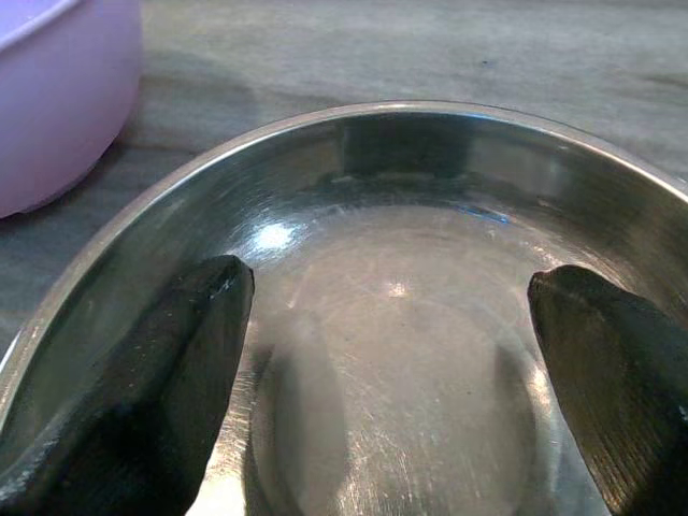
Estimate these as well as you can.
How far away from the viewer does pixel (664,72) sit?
about 17.1 cm
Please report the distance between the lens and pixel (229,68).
about 19.8 cm
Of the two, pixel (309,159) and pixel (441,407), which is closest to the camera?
pixel (441,407)
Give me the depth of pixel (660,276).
about 11.1 cm
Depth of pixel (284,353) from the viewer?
about 12.0 cm
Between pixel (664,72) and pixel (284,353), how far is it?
about 18.1 cm
